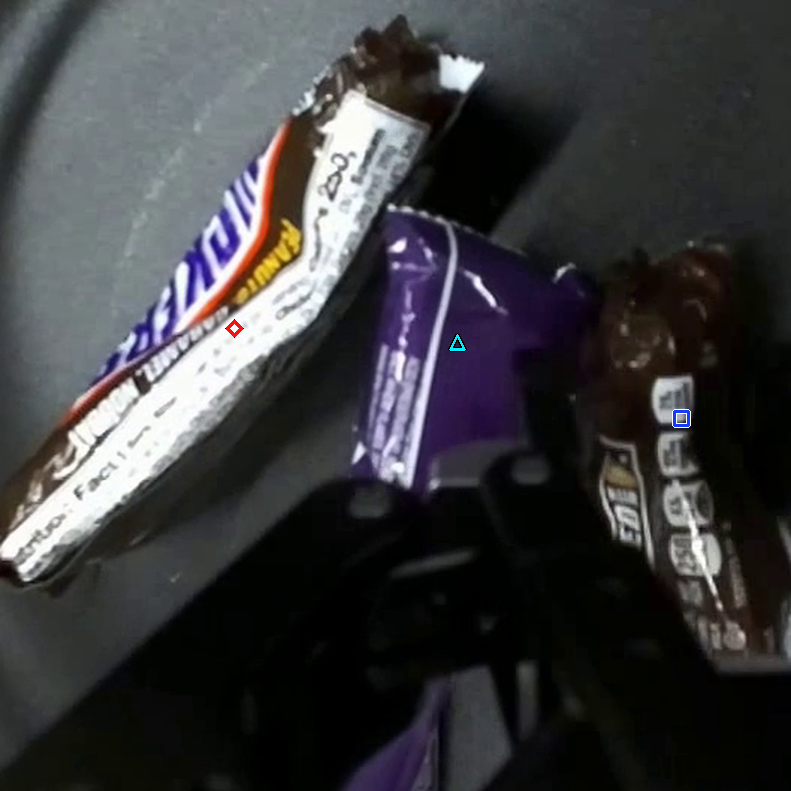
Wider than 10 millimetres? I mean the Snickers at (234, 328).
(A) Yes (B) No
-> A
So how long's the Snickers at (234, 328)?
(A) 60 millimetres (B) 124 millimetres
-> B
